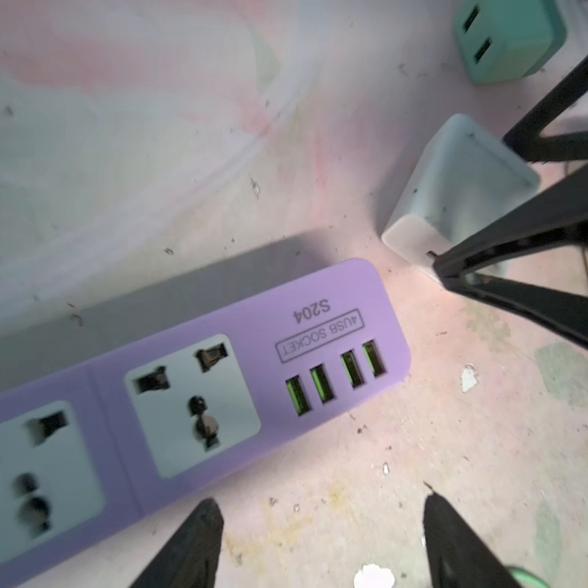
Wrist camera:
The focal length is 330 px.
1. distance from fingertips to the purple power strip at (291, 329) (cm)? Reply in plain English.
approx 5.1 cm
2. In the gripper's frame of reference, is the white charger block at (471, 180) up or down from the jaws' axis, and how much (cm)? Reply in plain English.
Just 7.3 cm up.
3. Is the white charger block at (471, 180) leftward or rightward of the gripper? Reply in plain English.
From what I can see, right.
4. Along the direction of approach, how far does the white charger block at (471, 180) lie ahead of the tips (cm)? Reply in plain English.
About 8.2 cm along the axis.
